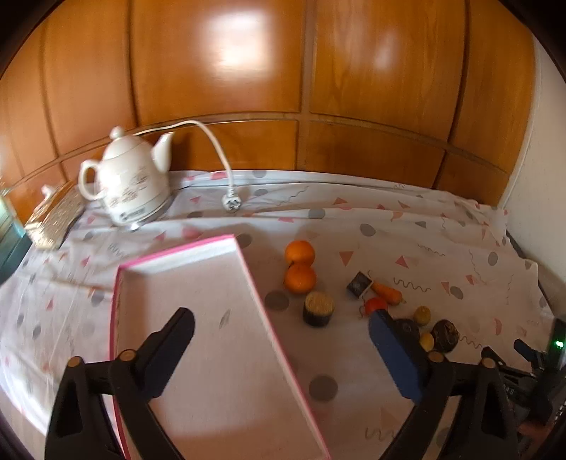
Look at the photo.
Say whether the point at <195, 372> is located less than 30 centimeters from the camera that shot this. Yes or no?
yes
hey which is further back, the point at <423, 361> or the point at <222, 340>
The more distant is the point at <222, 340>.
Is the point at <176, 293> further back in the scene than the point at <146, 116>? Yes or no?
no
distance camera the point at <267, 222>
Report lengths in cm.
The depth is 35.0 centimeters.
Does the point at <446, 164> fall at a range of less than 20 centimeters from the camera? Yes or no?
no
